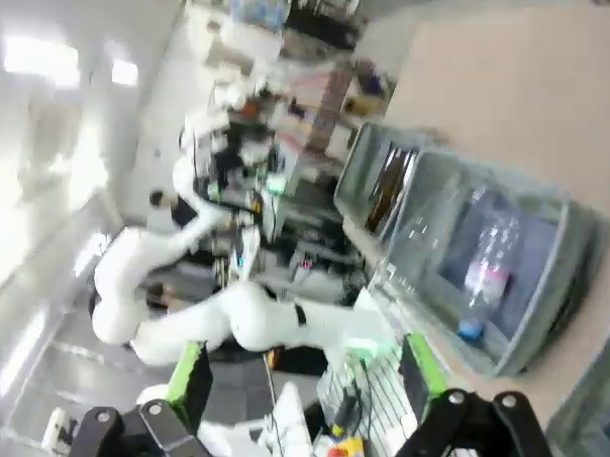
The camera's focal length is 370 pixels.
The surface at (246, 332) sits 32.5 in from the camera.
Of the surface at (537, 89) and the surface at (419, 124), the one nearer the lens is the surface at (537, 89).
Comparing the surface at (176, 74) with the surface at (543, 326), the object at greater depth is the surface at (176, 74).
